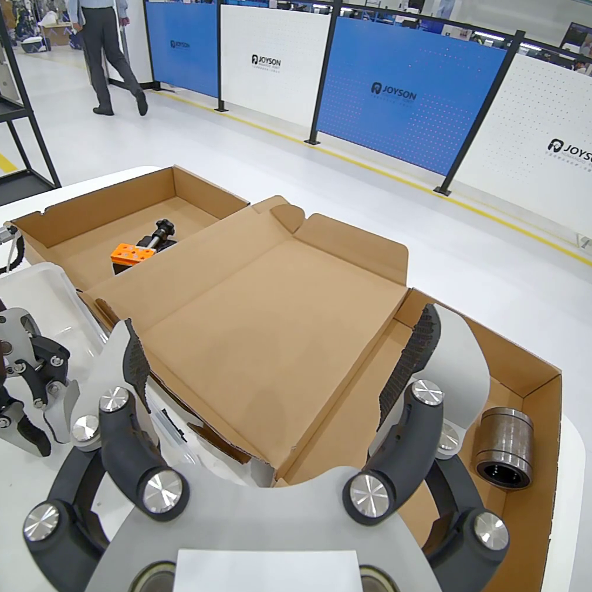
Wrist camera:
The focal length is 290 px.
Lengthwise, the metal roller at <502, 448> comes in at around 8cm.
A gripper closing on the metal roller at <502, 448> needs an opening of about 6cm.
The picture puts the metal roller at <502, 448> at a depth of 27cm.
